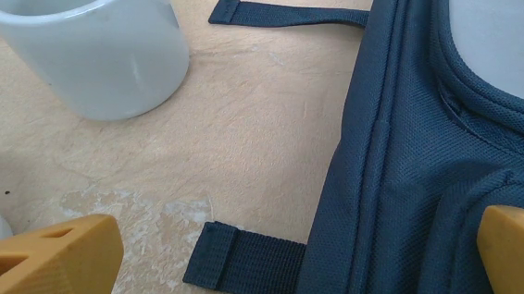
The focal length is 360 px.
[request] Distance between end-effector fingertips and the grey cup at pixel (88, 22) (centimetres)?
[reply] 12.0 centimeters.
